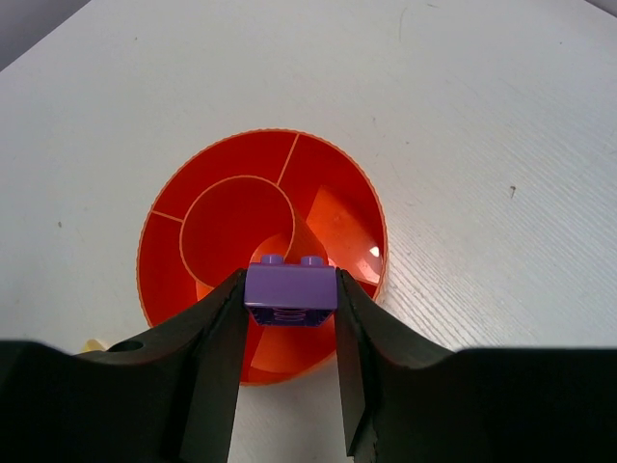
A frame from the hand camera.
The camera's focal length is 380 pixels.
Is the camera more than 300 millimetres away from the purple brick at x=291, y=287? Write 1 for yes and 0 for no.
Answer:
0
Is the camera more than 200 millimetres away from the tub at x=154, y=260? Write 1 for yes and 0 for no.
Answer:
1
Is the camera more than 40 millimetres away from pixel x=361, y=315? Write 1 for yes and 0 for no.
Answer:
1
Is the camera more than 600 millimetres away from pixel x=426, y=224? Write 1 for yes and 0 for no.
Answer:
0
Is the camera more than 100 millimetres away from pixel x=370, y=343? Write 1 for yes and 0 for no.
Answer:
0
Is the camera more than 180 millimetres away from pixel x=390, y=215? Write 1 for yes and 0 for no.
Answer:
1
